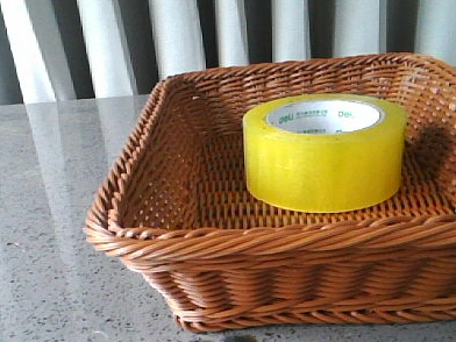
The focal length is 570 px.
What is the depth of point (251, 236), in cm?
24.1
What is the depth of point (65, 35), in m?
0.733
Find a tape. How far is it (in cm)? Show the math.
Location: (325, 151)
Edge pixels: (244, 153), (403, 153)
Size in pixels = 403 - 244 = 159 px
Real size ~ 10.7 cm
Distance from the camera = focal length * real size / size in pixels = 570 * 10.7 / 159 = 38.4 cm
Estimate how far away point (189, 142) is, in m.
0.483
